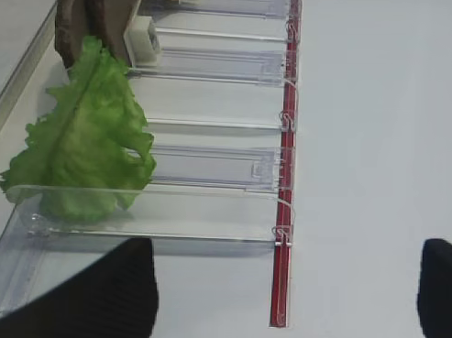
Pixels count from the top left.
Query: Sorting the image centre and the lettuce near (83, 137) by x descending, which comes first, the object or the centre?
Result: the centre
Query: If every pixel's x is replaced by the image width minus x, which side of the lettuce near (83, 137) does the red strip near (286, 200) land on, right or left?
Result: left
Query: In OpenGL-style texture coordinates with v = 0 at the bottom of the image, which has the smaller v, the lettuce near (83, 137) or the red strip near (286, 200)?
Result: the red strip
